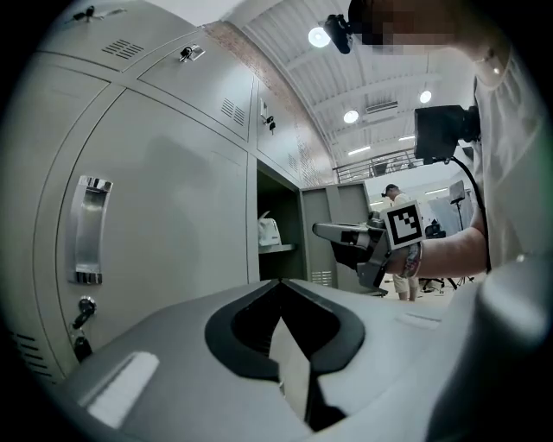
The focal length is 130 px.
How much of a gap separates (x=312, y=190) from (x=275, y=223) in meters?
0.245

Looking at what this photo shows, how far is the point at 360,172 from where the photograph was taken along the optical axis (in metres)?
4.778

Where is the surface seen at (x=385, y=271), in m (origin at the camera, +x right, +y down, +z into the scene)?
(0.182, 0.087, 0.172)

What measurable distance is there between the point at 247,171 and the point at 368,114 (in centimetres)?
617.2

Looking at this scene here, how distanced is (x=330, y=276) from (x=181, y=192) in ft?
1.559

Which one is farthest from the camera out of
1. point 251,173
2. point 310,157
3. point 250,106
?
point 310,157

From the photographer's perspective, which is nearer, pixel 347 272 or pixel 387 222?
pixel 387 222

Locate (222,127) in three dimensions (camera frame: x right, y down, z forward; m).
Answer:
(-0.110, -0.187, 0.220)

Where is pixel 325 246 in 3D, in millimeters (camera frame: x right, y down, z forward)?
(172, 95, 441)

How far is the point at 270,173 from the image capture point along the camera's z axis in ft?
1.199

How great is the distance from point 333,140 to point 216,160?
21.242ft

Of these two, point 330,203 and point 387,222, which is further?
point 330,203

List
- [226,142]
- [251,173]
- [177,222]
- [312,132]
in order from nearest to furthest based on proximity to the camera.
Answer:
[177,222] < [226,142] < [251,173] < [312,132]

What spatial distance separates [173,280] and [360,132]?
6.887m

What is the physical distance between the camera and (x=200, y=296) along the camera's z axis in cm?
14.5

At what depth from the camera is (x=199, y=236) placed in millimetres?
162

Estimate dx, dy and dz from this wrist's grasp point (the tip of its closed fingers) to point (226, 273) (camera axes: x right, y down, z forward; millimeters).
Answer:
(-86, 30, 77)

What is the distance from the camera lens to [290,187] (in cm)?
46.5

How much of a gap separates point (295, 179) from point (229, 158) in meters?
0.302

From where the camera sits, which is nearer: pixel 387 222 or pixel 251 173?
pixel 387 222

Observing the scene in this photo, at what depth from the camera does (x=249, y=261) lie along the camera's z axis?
9.05 inches

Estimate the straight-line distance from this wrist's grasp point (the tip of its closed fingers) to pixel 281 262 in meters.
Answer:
0.409

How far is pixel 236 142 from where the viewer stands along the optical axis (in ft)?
0.812

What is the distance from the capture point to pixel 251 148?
0.288 m

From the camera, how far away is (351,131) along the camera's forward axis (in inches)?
174.43

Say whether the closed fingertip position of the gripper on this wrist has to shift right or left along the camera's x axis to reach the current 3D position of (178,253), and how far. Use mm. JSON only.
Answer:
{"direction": "left", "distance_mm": 128}

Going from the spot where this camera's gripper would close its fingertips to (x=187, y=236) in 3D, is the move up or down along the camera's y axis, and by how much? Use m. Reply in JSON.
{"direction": "up", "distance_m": 0.031}
